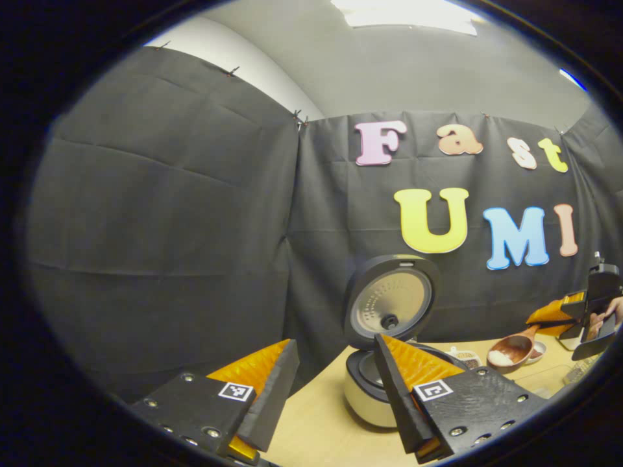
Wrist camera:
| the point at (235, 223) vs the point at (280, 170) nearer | the point at (235, 223) |
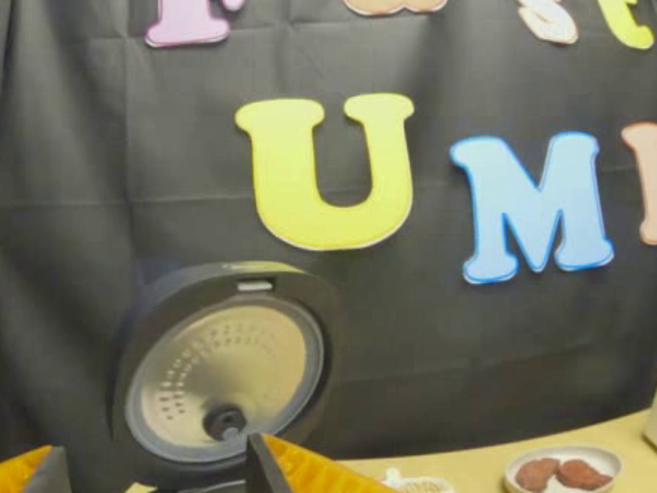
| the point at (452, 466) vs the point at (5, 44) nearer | the point at (452, 466) |
